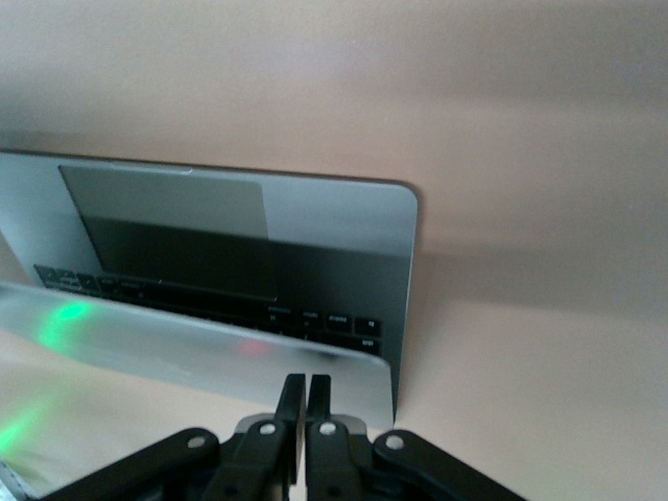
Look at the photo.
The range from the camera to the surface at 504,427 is 30cm.
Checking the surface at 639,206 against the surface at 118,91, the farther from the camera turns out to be the surface at 118,91.
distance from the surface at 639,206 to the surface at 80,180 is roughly 31cm
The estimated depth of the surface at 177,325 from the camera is 23cm.
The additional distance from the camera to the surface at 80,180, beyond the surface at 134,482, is 16cm.
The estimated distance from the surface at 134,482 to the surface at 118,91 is 20cm.
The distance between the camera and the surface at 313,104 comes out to 20cm.
